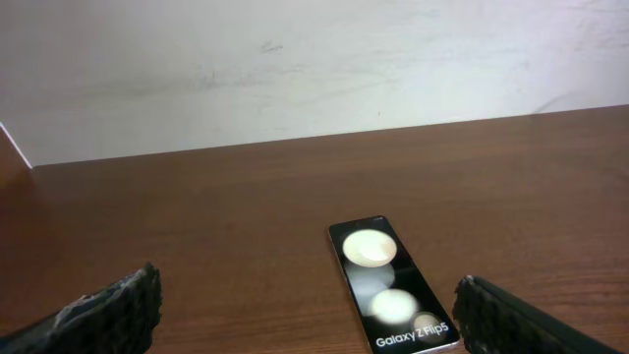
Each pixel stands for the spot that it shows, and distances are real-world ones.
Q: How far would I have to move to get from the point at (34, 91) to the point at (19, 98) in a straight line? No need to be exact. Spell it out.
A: three centimetres
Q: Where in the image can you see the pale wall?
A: (294, 68)
